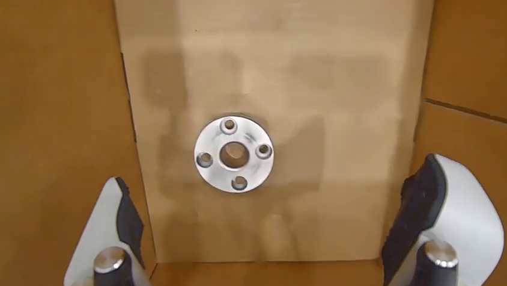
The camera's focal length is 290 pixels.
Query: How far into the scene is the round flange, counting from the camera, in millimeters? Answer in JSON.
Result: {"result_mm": 208}
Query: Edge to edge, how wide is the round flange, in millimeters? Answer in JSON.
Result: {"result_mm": 56}
